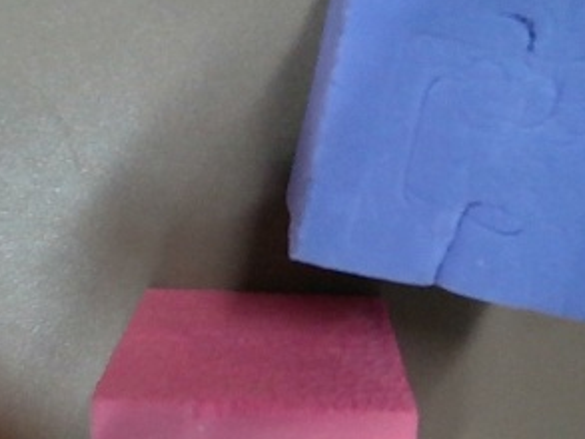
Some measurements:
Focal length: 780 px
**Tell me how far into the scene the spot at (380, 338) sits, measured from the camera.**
17.3 centimeters.

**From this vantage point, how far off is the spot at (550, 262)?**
13.5 centimeters.

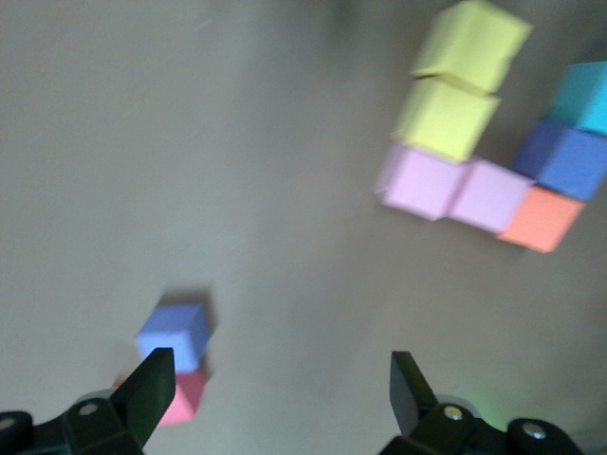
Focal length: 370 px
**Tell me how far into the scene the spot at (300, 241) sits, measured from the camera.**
45.3 centimeters.

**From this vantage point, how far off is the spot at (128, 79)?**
38.4 centimeters.

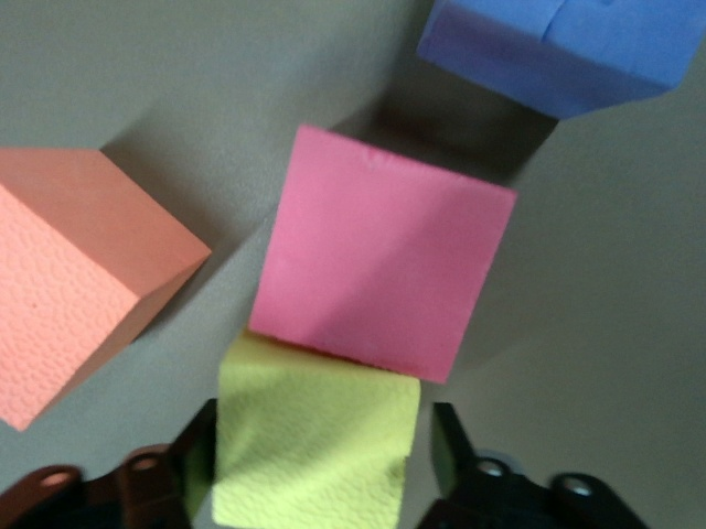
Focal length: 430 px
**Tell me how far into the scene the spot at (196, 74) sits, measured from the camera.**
16.0 centimeters.

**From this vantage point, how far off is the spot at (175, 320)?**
18.4 centimeters.

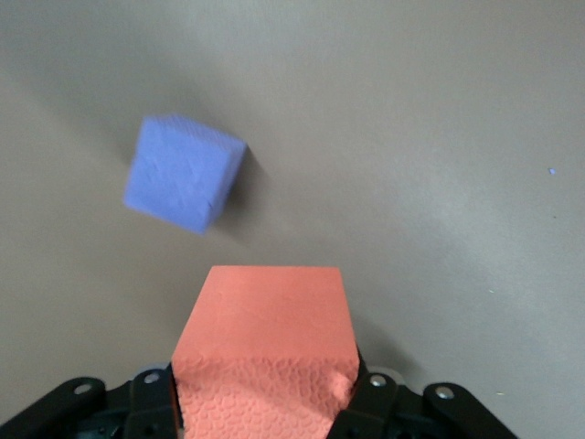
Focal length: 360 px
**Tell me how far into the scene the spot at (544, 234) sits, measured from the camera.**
29.9 centimeters.

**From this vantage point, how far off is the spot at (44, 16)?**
25.9 centimeters.

